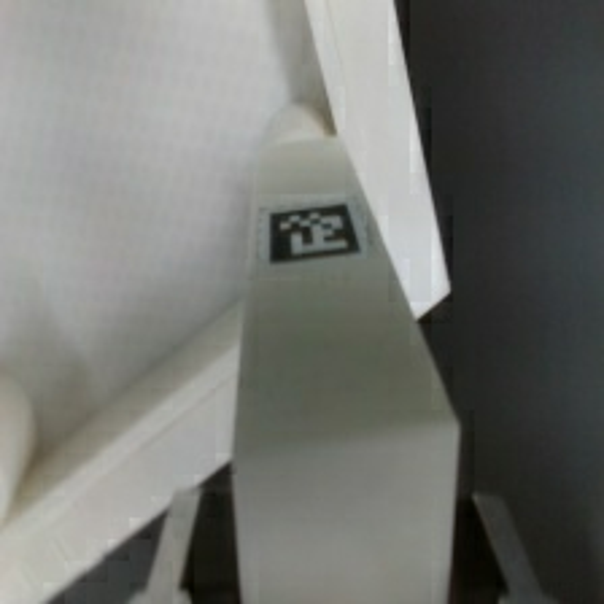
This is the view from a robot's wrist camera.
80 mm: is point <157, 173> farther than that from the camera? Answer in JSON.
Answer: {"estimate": true}
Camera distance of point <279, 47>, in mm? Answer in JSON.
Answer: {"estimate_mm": 171}
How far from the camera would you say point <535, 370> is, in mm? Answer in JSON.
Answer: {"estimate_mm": 217}
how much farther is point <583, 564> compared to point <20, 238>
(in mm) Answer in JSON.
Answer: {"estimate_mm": 64}
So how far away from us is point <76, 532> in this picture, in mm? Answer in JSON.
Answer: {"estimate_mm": 196}
